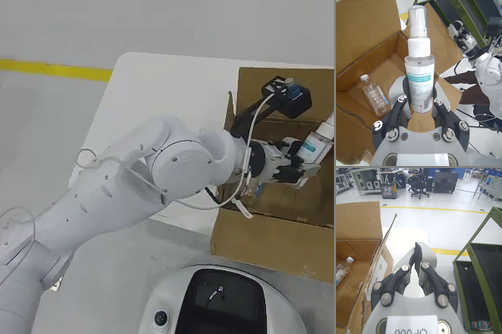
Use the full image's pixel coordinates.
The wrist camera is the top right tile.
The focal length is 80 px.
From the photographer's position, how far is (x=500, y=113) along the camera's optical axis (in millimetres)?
372

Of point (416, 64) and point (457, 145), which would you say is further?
point (416, 64)

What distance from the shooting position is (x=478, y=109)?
3.431 ft

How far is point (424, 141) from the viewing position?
0.179ft

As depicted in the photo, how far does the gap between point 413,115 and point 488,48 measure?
34.8 cm

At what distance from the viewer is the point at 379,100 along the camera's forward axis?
30.9cm

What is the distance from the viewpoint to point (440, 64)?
30.8cm

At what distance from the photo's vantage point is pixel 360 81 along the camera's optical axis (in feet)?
1.08

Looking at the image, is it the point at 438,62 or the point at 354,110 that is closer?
the point at 354,110

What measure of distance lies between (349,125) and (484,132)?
9.093 ft

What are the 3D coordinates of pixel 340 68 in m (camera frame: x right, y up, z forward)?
(-0.205, 0.038, 0.188)

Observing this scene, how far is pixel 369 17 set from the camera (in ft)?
0.58

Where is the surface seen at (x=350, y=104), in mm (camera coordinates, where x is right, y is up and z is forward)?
(-227, -71, 241)

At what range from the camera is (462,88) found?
1568mm

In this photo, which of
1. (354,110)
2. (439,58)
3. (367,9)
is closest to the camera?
(367,9)

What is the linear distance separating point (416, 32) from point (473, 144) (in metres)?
2.47

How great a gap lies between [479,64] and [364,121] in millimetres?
438
